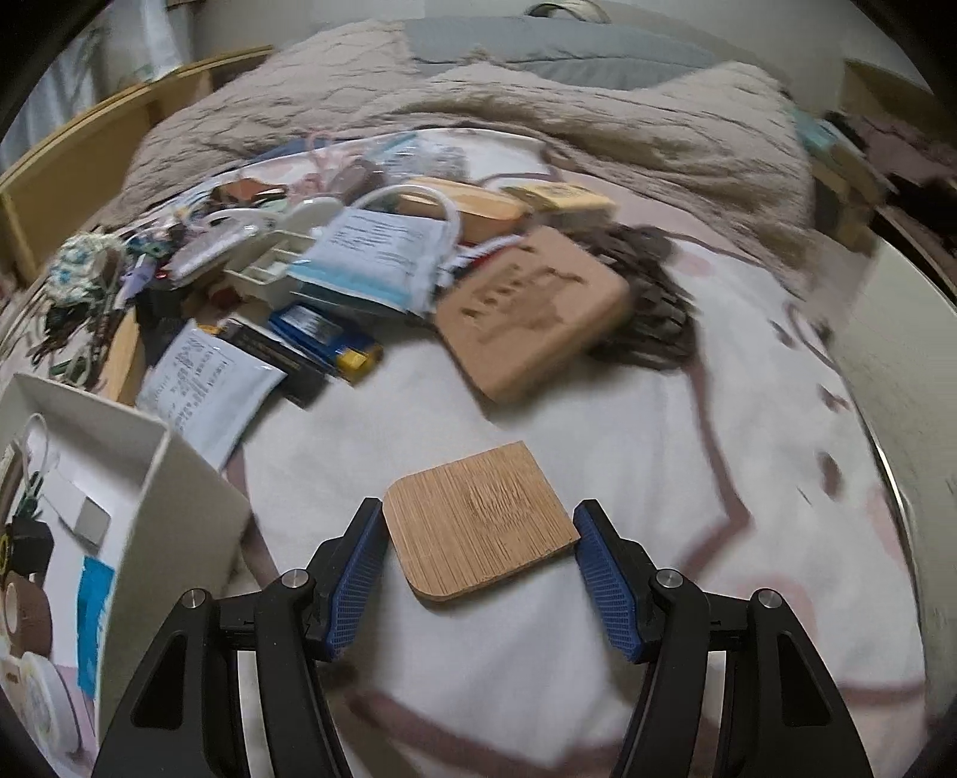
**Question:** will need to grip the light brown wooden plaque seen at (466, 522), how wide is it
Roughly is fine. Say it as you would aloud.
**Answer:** five centimetres

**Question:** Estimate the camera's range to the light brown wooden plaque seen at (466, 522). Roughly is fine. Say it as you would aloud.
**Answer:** eleven centimetres

